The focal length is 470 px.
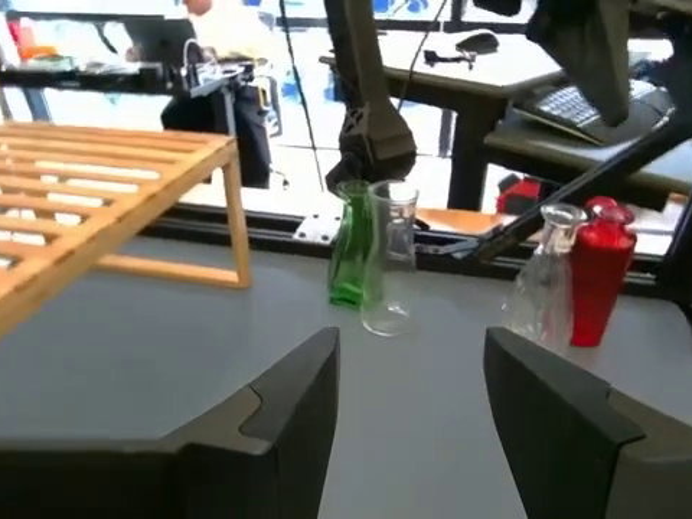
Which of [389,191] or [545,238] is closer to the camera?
[545,238]

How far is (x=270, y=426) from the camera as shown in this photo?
0.204ft

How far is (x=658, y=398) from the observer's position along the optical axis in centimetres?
38.4

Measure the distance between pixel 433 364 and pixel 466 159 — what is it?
1.798 feet

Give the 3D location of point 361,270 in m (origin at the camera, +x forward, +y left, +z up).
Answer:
(0.482, -0.016, -0.011)

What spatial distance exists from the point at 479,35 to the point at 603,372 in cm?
94.1

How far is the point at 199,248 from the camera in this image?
602 mm

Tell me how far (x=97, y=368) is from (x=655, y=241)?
63.8 centimetres

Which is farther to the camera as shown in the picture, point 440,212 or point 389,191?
point 440,212

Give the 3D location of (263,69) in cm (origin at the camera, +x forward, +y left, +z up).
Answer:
(232.8, 40.7, 93.6)

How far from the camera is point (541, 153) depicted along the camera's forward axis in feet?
2.457

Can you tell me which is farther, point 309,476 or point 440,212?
point 440,212

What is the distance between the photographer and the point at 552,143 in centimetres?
75.6

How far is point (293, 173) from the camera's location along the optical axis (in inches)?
110.50

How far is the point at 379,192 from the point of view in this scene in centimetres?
42.9

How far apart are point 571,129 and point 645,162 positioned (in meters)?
0.368

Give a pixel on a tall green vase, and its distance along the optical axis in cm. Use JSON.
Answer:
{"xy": [352, 245], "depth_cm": 47.8}

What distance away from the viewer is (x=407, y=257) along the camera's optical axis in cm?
44.1
